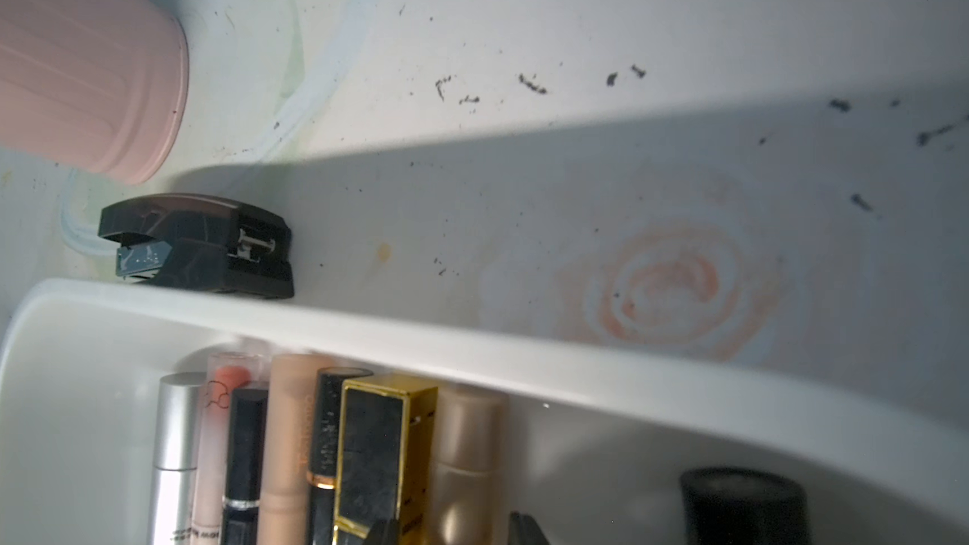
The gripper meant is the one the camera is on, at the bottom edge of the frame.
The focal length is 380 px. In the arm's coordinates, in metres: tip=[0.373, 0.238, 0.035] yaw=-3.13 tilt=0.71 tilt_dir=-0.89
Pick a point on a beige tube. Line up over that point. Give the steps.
Beige tube: at (469, 433)
Going straight down, the gripper lands at: (444, 530)
Gap right in the picture ≈ 0.006 m
Gap up in the picture ≈ 0.023 m
Picture right, in the arm's axes = (cos(yaw), sin(yaw)) = (cos(-3.13), sin(-3.13)) = (-1.000, -0.012)
Picture up, in the arm's axes = (-sin(yaw), cos(yaw)) = (0.012, -1.000)
Move = gap right · picture right + gap up · picture up = 0.006 · (-1.000, -0.012) + 0.023 · (0.012, -1.000) = (-0.006, -0.023) m
New position = tip + move = (0.373, 0.238) + (-0.006, -0.023) = (0.367, 0.215) m
Length of the move = √((-0.006)² + (-0.023)²) = 0.024 m
Lined up before moving (within 0.02 m)? 0.024 ≥ 0.02, so no
